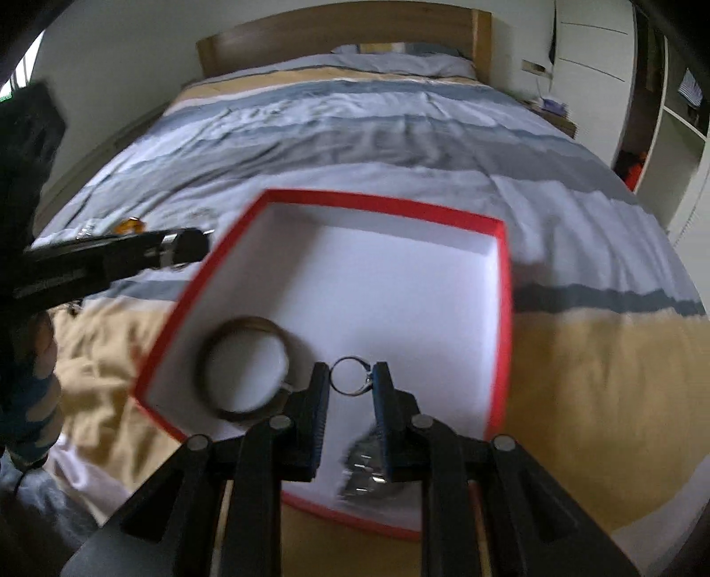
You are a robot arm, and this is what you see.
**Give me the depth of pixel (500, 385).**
about 4.6 in

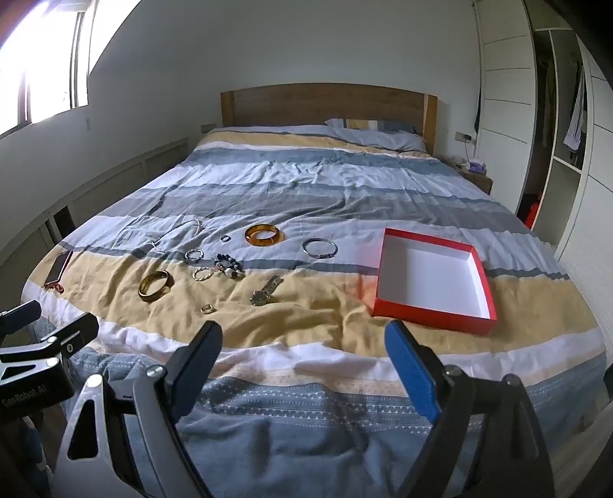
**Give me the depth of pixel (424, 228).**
about 20.6 in

